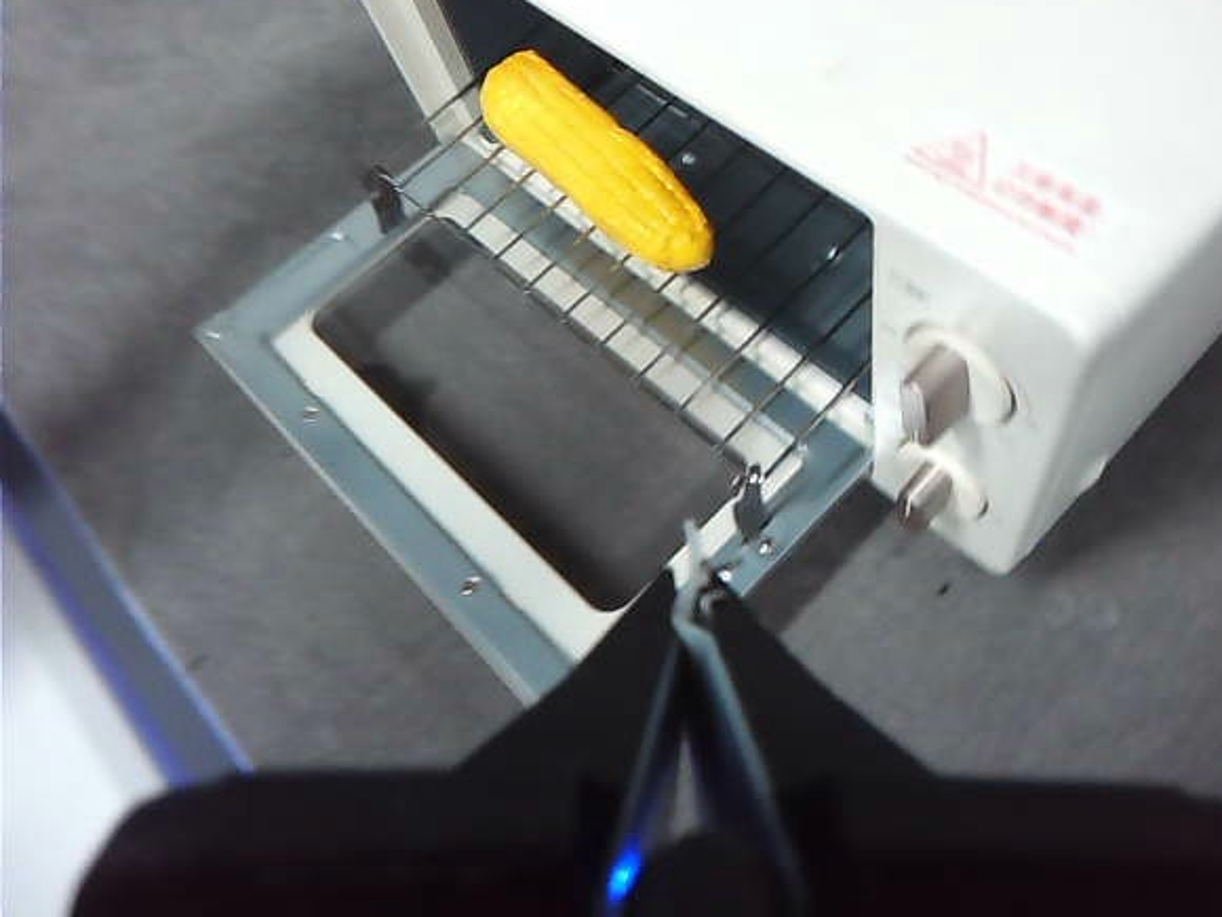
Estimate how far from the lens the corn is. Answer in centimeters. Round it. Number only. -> 37
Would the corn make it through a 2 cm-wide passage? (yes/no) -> no
